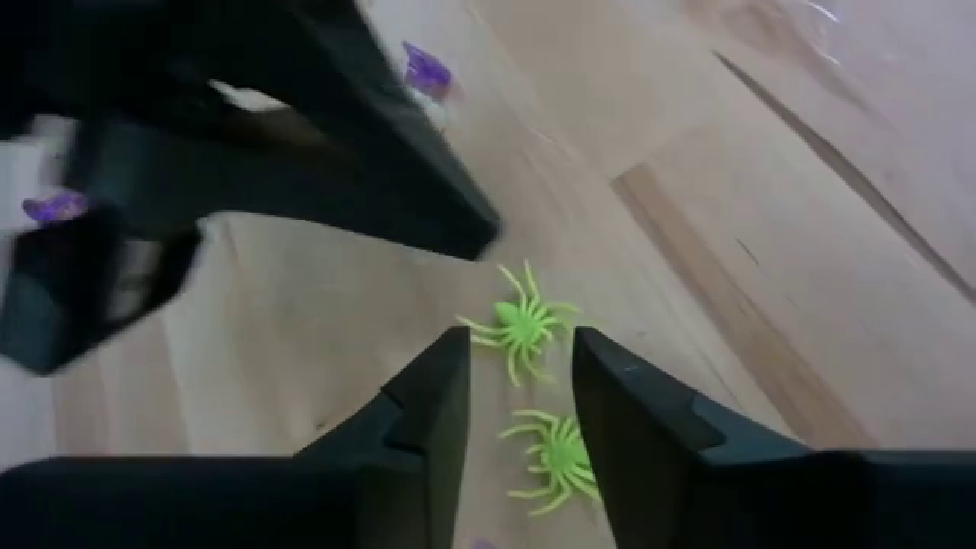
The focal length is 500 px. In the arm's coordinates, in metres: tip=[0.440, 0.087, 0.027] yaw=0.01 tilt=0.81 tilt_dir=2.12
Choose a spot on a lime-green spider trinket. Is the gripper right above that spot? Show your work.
Lime-green spider trinket: pixel (565, 459)
Going straight down, the gripper lands at: (572, 369)
Offset right in the image ≈ -0.002 m
Offset up in the image ≈ -0.023 m
Image right, in the arm's axes = (cos(yaw), sin(yaw)) = (cos(0.01), sin(0.01)) = (1.000, 0.010)
Image up, in the arm's axes = (-sin(yaw), cos(yaw)) = (-0.010, 1.000)
Move = offset right · image right + offset up · image up = -0.002 · (1.000, 0.010) + (-0.023) · (-0.010, 1.000) = (-0.002, -0.023) m
Goal = tip + move = (0.440, 0.087) + (-0.002, -0.023) = (0.438, 0.064) m
Distance to move = √((-0.002)² + (-0.023)²) = 0.023 m
Lined up (within 0.02 m)? 0.023 ≥ 0.02, so no
